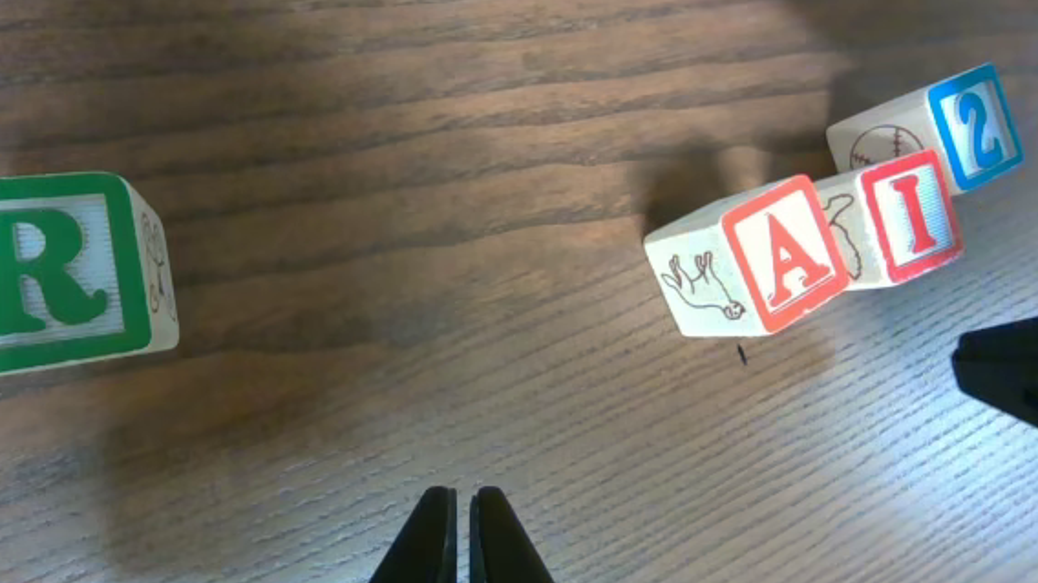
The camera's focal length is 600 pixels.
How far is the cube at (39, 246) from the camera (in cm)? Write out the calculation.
Actual span ~ 3.0 cm
Endpoints: (29, 178), (57, 365)
Apparent span = sqrt((57 - 29)**2 + (365 - 178)**2) = 189 px
Depth = focal length * actual span / apparent span = 600 * 3.0 / 189 = 9.5 cm
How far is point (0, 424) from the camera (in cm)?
11.5
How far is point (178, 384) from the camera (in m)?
0.125
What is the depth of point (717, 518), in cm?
16.3
